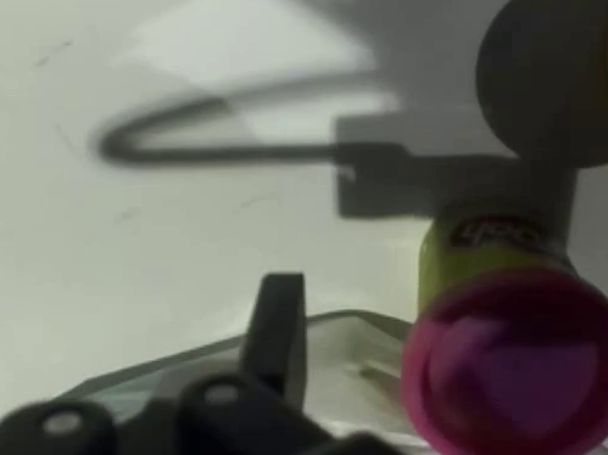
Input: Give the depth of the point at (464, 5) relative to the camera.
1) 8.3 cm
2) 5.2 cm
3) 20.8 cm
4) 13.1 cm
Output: 3)
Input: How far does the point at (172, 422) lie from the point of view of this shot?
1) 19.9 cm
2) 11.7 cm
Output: 2)
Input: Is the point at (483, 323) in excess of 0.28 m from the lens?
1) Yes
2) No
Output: 2)
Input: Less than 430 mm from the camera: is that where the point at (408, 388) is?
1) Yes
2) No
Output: 1)
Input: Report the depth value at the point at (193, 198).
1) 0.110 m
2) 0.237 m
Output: 2)
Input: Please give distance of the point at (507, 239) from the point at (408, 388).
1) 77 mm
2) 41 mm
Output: 2)
